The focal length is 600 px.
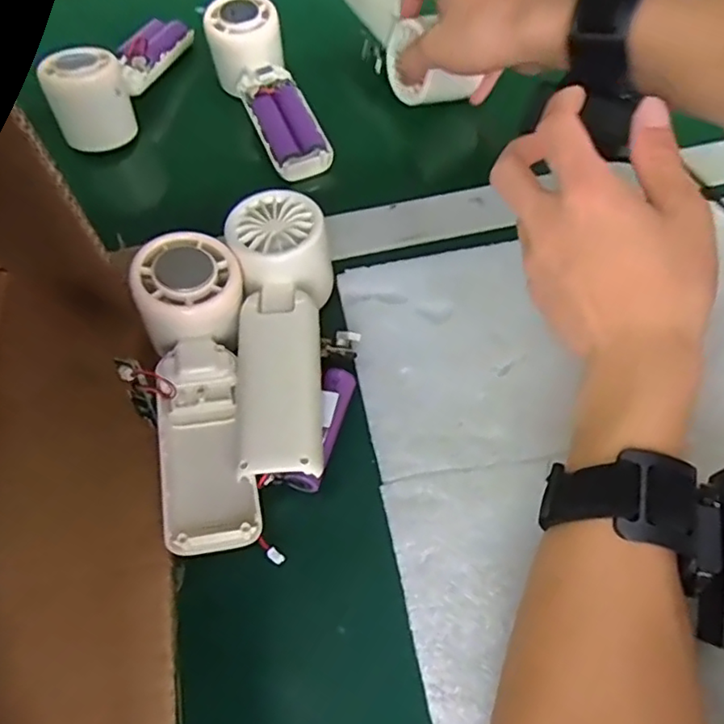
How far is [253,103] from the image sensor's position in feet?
1.513

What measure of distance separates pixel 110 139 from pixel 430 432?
35.1 centimetres

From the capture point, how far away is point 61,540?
0.292m

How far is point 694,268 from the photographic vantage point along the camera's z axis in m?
0.248

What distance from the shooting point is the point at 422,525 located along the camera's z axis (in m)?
0.278

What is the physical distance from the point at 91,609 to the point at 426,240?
0.938 ft

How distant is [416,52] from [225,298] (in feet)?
0.734

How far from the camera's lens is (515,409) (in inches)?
12.14

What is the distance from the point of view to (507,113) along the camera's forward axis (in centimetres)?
49.3

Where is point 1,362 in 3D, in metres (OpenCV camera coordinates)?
(-0.216, 0.001, 0.363)

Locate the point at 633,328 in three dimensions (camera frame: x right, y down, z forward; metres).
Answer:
(0.110, -0.013, 0.245)

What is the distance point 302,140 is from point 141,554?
0.988 feet

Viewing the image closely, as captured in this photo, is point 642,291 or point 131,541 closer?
point 642,291

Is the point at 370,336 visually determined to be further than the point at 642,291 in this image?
Yes

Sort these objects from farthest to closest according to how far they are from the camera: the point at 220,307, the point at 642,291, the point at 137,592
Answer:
the point at 220,307
the point at 137,592
the point at 642,291

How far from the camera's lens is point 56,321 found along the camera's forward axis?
1.209 ft

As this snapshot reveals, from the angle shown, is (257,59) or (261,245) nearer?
(261,245)

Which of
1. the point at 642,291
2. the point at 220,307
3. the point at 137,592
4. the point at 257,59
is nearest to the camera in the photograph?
the point at 642,291

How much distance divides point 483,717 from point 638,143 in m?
0.255

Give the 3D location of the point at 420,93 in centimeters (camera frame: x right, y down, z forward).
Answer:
(4.2, -19.2, 44.6)

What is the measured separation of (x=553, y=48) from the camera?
35.5 cm

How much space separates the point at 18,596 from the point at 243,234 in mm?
212

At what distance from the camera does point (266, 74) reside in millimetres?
468
